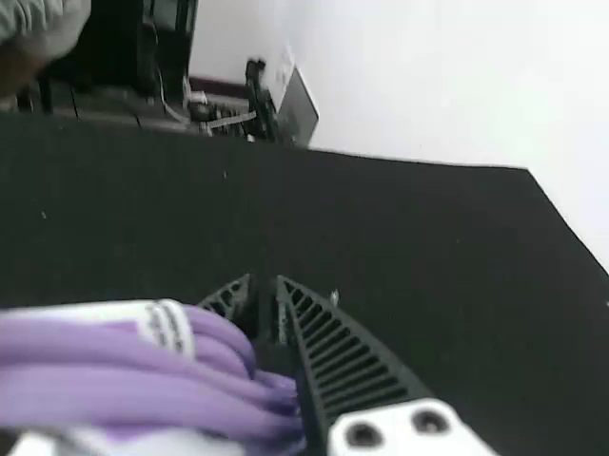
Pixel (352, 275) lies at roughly 28.7 cm from the camera.
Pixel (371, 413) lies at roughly 7.9 cm from the camera.
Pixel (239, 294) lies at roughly 12.8 cm from the camera.
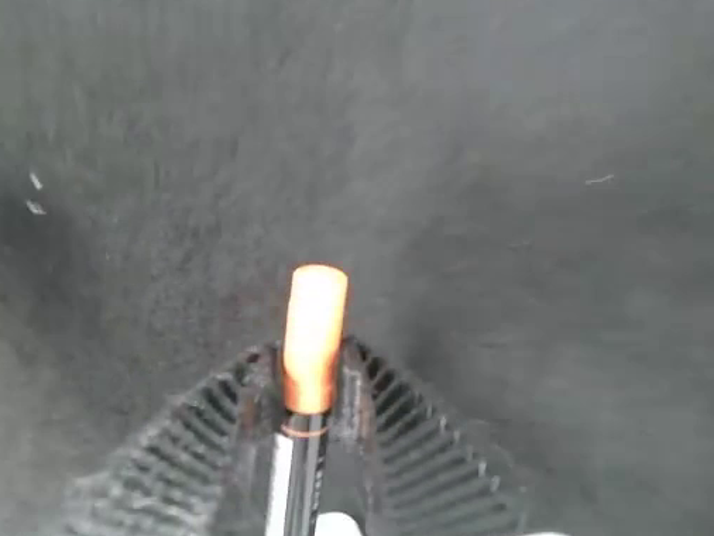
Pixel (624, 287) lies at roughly 15.1 cm from the camera.
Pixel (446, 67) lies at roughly 14.4 cm from the camera.
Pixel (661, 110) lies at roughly 14.0 cm from the camera.
